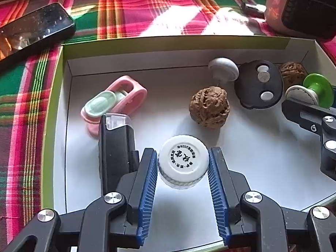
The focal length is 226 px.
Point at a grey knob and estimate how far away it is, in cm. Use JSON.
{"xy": [224, 68], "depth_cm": 17.3}
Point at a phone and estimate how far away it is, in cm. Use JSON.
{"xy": [9, 42], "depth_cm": 18.1}
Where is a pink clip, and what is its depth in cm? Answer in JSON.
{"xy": [115, 101], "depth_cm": 14.1}
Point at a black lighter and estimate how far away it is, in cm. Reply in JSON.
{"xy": [115, 152], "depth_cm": 11.6}
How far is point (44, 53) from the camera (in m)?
0.192
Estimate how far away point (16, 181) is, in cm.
11.7
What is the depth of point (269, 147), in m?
0.160
